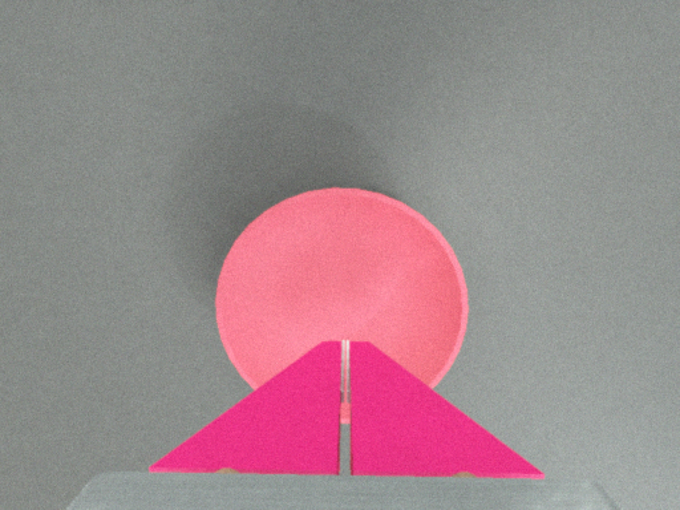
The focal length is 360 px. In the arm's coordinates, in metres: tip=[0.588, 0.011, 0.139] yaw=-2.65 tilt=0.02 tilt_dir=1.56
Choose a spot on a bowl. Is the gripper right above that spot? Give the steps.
Bowl: pixel (341, 286)
Spot straight below the gripper: (347, 279)
Offset right in the picture ≈ -0.003 m
Offset up in the picture ≈ -0.004 m
Picture right, in the arm's axes = (cos(yaw), sin(yaw)) = (cos(-2.65), sin(-2.65)) = (-0.882, -0.472)
Picture up, in the arm's axes = (-sin(yaw), cos(yaw)) = (0.472, -0.882)
Move = offset right × picture right + offset up × picture up = -0.003 × (-0.882, -0.472) + (-0.004) × (0.472, -0.882) = (0.001, 0.005) m
Goal = tip + move = (0.588, 0.011) + (0.001, 0.005) = (0.589, 0.016) m
Length of the move = √(0.001² + 0.005²) = 0.005 m
Lined up (within 0.02 m)? 0.005 < 0.02, so yes
